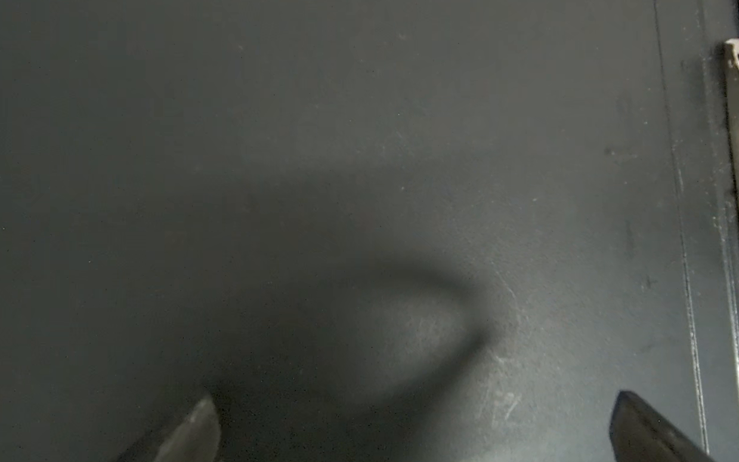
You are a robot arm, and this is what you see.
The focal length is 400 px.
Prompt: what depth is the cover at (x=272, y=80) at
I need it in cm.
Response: 10.2 cm

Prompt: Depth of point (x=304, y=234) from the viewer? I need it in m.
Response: 0.106 m

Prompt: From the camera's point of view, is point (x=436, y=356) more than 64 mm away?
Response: Yes

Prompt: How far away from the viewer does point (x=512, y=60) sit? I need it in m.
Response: 0.115 m

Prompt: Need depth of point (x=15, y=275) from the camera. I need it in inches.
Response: 3.8 in

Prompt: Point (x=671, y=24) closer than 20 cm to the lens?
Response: Yes

